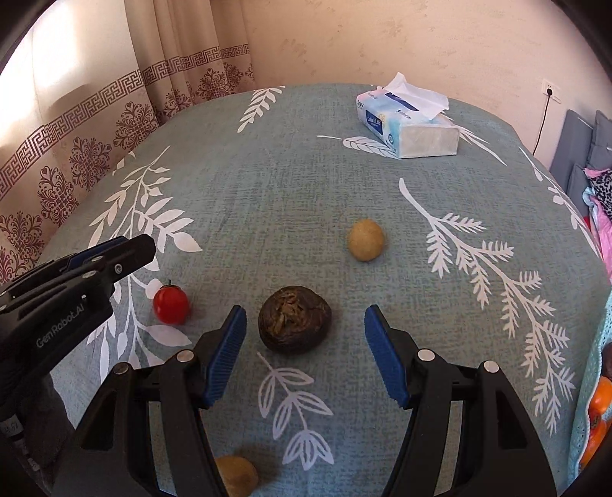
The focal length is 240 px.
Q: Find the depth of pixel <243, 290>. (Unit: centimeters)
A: about 15.7 cm
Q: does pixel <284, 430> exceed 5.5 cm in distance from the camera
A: yes
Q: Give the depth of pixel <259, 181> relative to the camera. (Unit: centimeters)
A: about 22.8 cm
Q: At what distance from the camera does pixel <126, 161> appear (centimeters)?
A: about 32.3 cm
